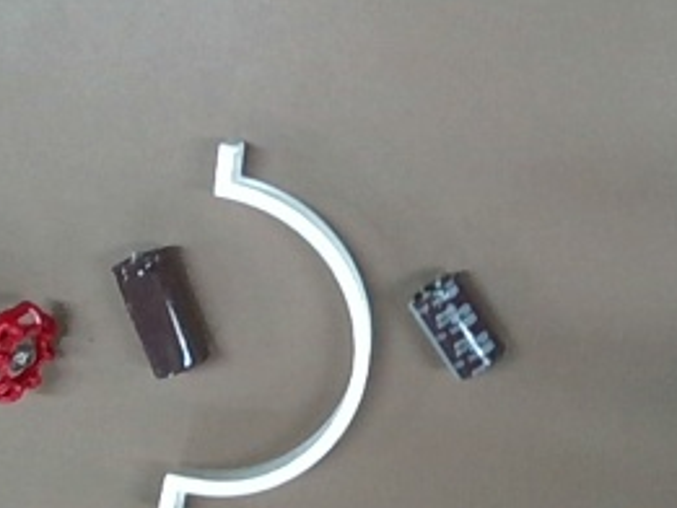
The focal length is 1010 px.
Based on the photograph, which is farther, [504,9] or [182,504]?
[182,504]

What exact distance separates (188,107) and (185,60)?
0.023 m

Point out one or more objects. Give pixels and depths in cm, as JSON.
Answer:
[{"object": "capacitor", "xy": [159, 312], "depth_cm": 50.8}]

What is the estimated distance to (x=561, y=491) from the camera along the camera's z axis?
52.4cm

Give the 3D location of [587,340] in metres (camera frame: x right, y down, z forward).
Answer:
(0.127, 0.044, 0.510)

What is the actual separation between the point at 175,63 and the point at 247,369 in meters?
0.162

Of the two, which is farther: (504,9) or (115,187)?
(115,187)

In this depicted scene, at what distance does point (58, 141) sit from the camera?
1.706ft

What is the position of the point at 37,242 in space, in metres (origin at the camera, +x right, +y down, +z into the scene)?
(-0.156, -0.006, 0.530)

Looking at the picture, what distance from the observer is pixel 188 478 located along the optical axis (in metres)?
0.520

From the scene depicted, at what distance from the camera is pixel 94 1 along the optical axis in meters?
0.506

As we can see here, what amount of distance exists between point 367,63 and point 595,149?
121mm

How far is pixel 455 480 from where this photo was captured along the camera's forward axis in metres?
0.529

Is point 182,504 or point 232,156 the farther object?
point 182,504

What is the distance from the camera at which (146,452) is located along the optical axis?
54.4 cm

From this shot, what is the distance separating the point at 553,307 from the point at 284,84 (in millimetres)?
177

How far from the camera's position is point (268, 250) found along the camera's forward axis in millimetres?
519

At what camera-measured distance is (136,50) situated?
20.00 inches
